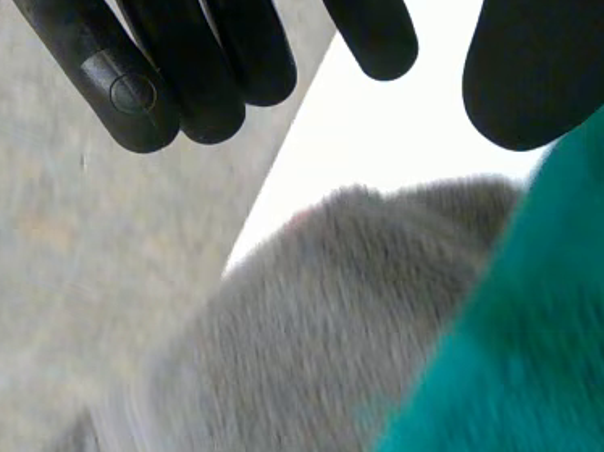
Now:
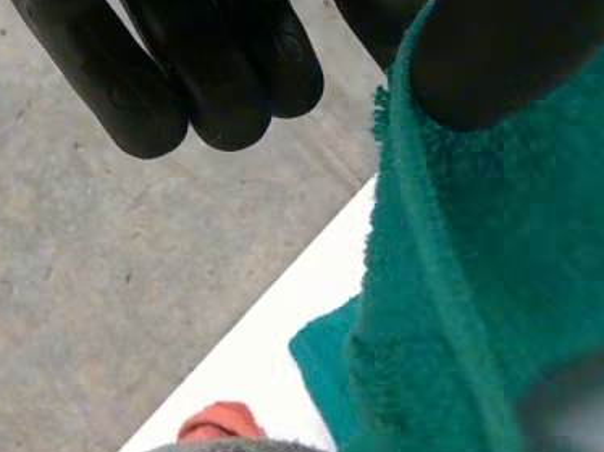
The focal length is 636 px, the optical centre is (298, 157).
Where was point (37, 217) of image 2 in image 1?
[51, 111]
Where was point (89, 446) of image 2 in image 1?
[179, 307]
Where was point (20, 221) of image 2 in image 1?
[35, 120]
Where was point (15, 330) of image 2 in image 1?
[71, 224]
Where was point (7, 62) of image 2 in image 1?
out of view
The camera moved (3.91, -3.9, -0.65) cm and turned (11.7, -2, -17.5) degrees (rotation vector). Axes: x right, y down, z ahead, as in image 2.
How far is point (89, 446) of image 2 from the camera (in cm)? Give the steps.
Match in image 1: (179, 307)
Lens distortion: small
Without the rotation = (179, 307) rotated by (-11.7, 2, 17.5) degrees = (132, 406)
Disparity in x = 132 − 89 = 43 px
Pixels from centre = 132 − 298 = -166 px
Depth = (focal length × move right − pixels from centre × move ahead) / disparity = (636 × 3.91 − (-166) × (-0.65)) / 43 = (2486.76 − 107.9) / 43 = 2378.86 / 43 = 55.3 cm
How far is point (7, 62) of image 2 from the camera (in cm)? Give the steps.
Match in image 1: out of view, so can't triangulate
Depth by eye ≈ 51.3 cm
